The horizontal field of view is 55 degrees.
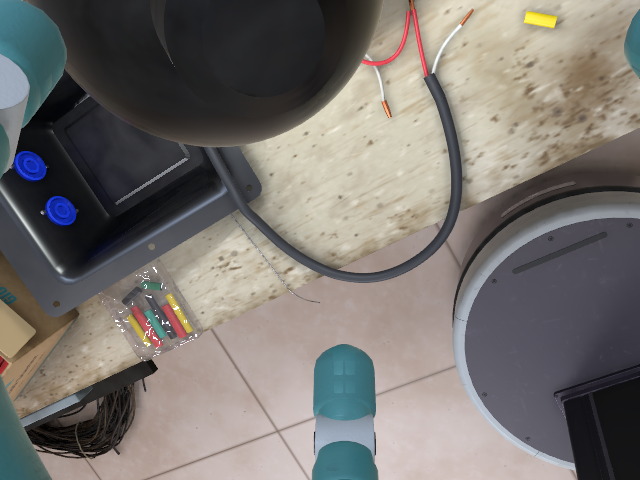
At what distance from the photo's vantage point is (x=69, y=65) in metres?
0.262

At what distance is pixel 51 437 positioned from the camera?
173.3 cm

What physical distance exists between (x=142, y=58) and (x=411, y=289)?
1157mm

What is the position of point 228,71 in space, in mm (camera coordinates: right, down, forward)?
(-28, -51, 185)

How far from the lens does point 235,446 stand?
1619mm

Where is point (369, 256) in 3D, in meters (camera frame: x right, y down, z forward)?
(0.108, 0.036, 1.339)

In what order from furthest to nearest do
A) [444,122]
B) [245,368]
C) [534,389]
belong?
[245,368], [534,389], [444,122]

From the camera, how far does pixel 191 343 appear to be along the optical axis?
5.056 feet

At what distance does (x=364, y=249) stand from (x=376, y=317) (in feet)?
2.792

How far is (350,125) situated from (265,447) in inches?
49.60

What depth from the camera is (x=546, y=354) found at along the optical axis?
3.461 feet

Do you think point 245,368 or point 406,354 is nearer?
point 406,354

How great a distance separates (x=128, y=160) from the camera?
0.581 meters

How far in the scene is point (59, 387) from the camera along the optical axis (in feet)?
2.328

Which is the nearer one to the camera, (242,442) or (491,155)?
(491,155)

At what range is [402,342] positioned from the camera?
1.390 metres

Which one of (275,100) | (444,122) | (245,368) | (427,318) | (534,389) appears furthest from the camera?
(245,368)

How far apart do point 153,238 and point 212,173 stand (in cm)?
7.8

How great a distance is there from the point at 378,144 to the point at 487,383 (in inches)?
28.32

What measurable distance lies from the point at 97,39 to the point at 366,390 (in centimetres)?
17.0

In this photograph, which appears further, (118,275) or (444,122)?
(118,275)

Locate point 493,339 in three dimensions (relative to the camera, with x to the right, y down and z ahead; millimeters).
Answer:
(303, 174, 1071)

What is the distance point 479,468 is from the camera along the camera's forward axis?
4.761 feet
